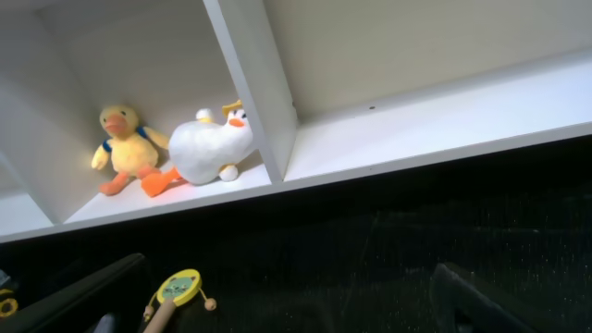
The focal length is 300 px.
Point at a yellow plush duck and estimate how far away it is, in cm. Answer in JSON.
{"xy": [128, 146], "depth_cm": 44.5}
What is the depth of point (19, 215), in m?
0.46
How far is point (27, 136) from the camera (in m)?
0.38
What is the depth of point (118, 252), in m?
0.47
